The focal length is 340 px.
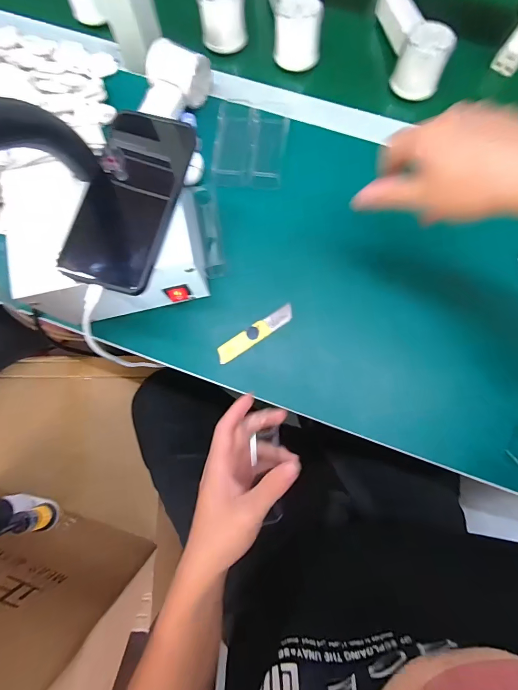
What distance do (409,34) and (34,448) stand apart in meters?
0.885

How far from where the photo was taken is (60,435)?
689 mm

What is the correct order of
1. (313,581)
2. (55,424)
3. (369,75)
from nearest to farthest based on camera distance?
(313,581) → (369,75) → (55,424)

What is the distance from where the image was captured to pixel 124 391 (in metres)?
0.729

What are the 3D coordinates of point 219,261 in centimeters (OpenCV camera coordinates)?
(-4.7, -9.7, 39.7)

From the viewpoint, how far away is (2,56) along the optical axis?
0.436 meters

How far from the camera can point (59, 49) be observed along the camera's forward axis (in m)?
0.454

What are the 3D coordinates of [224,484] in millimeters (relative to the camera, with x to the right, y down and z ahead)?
(-30, 121, 305)

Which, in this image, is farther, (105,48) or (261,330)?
(105,48)

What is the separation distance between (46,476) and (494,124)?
84.1 cm

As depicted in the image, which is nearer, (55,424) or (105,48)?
(105,48)

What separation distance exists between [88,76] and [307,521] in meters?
0.655

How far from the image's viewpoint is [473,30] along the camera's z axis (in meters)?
0.506

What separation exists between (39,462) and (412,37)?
2.951 ft

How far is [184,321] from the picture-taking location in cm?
39.2

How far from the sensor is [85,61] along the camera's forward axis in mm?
451

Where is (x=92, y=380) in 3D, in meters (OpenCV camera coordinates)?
(-0.345, 0.072, 0.710)

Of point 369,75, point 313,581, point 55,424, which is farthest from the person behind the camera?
point 55,424

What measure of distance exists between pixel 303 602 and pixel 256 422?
252 millimetres

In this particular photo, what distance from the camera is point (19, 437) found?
2.170ft

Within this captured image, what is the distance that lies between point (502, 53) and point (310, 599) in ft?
2.371

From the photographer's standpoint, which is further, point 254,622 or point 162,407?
point 162,407

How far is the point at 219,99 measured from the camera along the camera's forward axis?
1.403 feet
